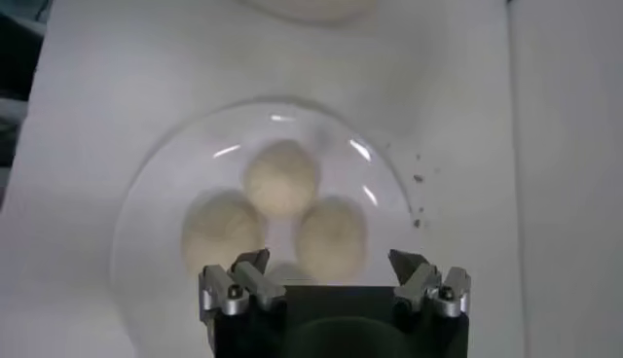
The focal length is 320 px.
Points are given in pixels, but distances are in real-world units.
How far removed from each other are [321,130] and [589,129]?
299 mm

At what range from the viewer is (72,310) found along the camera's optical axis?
0.31m

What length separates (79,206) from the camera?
1.050ft

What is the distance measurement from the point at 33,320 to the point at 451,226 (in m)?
0.45

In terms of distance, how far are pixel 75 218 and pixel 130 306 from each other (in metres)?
0.10

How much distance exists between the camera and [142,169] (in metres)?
0.32

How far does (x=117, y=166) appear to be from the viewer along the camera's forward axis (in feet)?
1.09

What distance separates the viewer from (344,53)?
1.287ft

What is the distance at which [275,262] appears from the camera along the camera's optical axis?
13.57 inches

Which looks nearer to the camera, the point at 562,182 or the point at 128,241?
the point at 128,241

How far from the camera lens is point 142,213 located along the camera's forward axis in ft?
1.05

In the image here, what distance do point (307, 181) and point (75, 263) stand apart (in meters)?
0.25

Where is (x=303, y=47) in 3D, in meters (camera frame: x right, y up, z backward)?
(-0.014, 0.161, -0.384)

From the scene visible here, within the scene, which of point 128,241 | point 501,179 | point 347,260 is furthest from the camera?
point 501,179

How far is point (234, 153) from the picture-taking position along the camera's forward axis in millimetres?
346

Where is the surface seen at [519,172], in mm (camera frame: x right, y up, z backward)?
(265, 10, -411)

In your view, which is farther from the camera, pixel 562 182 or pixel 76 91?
pixel 562 182

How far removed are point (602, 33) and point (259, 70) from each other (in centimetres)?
38.5

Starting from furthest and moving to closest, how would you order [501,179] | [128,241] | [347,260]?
[501,179]
[347,260]
[128,241]

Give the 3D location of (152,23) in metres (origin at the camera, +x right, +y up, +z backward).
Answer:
(-0.184, 0.177, -0.358)

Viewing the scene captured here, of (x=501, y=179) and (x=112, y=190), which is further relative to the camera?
(x=501, y=179)

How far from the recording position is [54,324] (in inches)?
11.93

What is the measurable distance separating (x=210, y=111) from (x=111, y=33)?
0.14 metres
